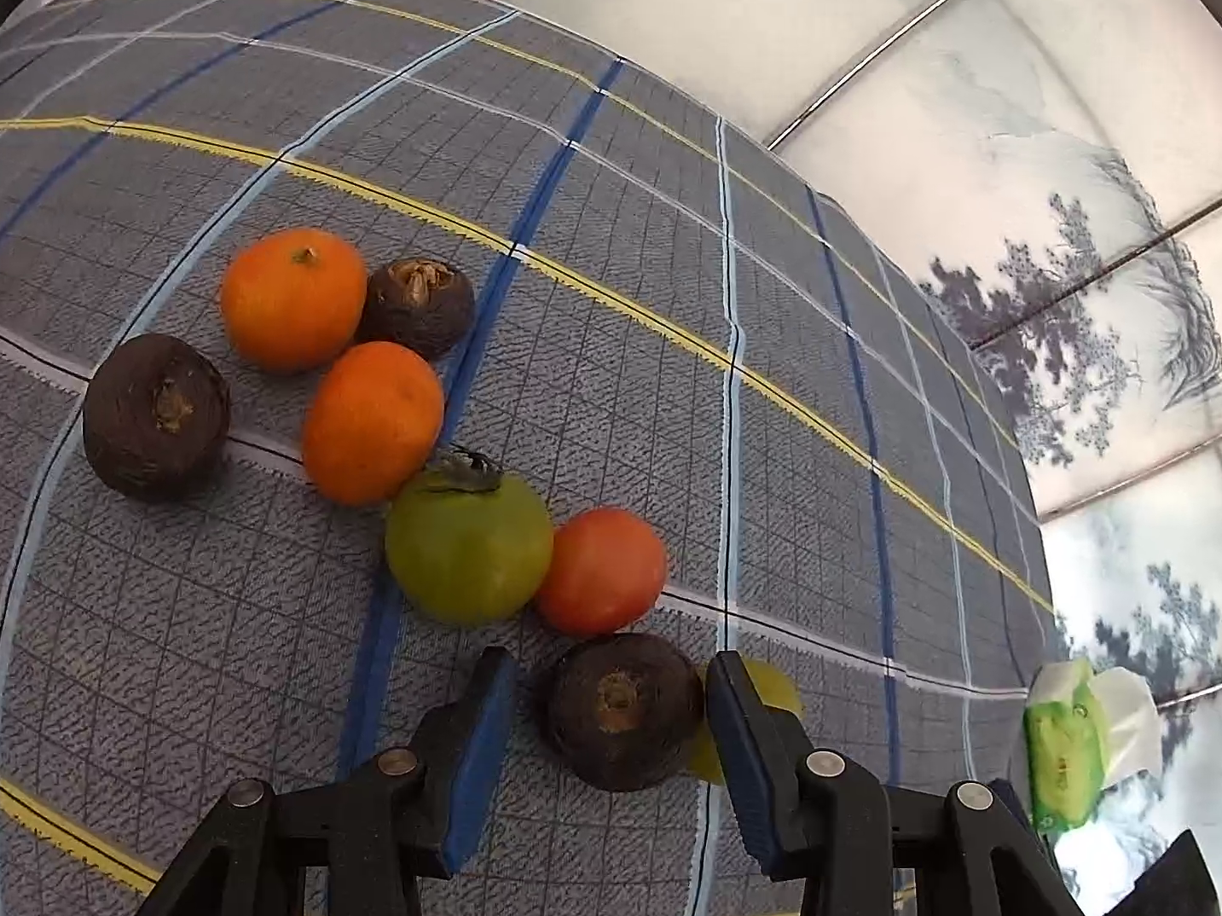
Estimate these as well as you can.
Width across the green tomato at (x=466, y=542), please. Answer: 3.7 centimeters
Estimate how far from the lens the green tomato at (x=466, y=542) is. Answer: 10.6 centimeters
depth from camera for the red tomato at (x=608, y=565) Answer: 12.1 centimeters
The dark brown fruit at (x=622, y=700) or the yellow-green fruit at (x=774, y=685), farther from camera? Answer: The yellow-green fruit
